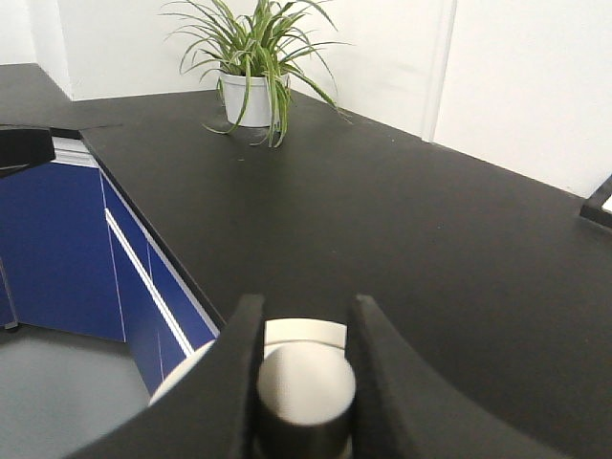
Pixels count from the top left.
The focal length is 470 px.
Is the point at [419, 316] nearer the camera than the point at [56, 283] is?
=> yes
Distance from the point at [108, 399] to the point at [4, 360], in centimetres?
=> approx. 39.6 cm
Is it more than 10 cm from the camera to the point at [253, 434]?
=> no
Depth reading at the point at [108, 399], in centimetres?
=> approx. 136.8 cm
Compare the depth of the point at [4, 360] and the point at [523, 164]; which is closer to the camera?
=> the point at [523, 164]
